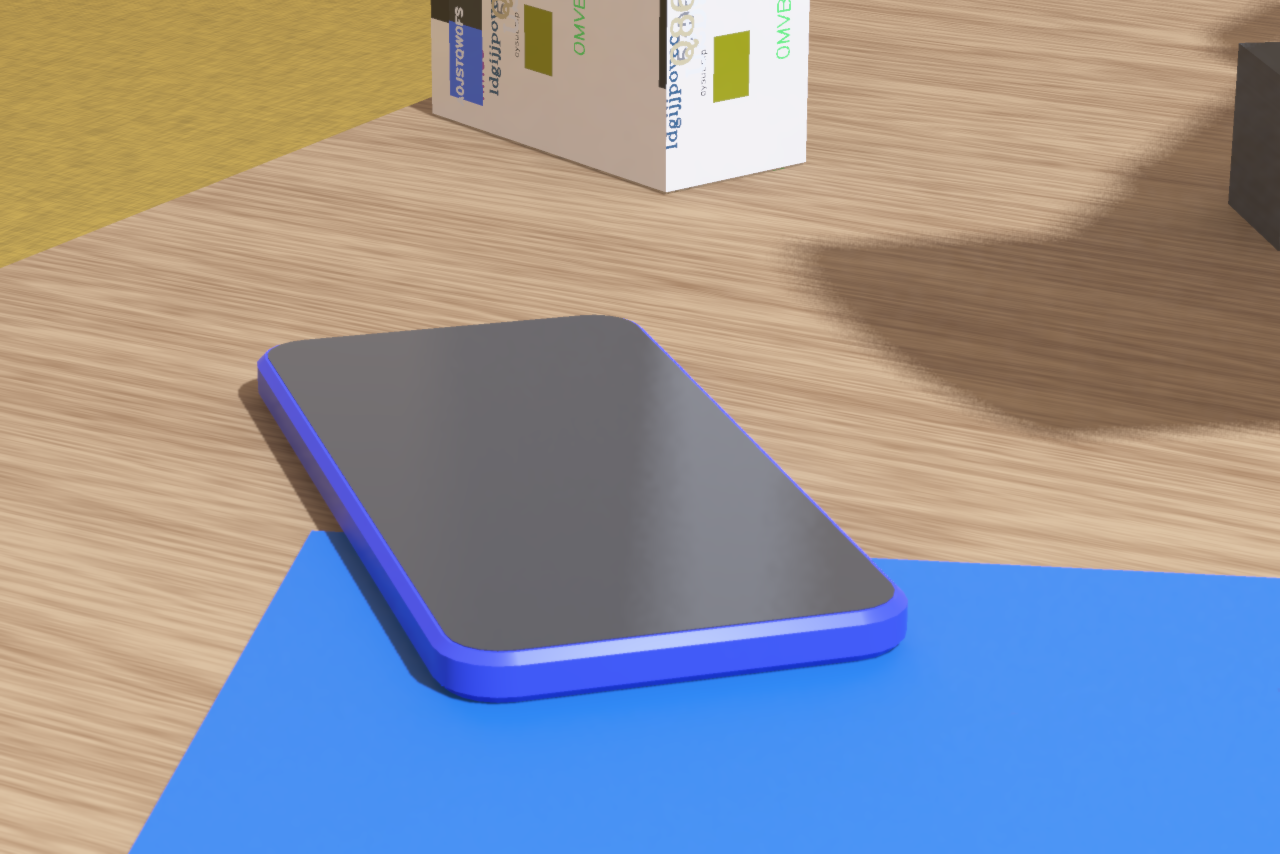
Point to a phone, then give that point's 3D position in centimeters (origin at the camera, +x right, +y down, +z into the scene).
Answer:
(569, 510), at (-1.1, 1.4, 55.4)

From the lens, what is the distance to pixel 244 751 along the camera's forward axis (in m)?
0.486

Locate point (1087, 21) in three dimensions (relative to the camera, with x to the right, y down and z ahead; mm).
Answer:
(123, -111, 931)

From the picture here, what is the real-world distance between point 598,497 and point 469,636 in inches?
2.40

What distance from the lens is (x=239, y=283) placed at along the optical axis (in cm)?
70.0

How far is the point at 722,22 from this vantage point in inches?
29.97

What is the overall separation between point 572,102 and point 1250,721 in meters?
0.327

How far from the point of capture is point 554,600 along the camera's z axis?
0.518 meters

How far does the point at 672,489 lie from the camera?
22.18 inches

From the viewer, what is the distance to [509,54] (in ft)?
2.623

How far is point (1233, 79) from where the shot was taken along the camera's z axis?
870mm

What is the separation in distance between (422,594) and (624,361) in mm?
116

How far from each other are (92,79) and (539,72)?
8.722 ft

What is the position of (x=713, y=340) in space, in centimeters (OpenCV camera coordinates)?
(1.4, -1.7, 66.7)

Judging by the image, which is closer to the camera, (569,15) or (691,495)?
(691,495)

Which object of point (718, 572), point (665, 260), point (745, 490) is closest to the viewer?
point (718, 572)

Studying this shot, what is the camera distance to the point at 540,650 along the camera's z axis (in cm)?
50.1
